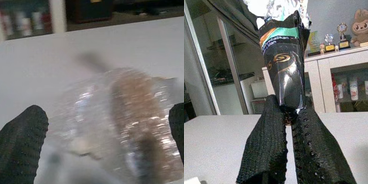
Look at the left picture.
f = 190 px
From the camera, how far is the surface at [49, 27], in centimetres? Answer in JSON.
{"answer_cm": 93.8}
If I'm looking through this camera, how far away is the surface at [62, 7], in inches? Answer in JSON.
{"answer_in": 35.8}
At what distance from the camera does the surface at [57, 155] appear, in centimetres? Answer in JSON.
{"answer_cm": 19.6}
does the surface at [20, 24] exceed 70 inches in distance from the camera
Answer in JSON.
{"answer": false}
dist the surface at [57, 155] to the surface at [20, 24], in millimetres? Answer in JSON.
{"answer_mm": 860}
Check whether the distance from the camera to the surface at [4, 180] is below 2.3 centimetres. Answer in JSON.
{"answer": false}
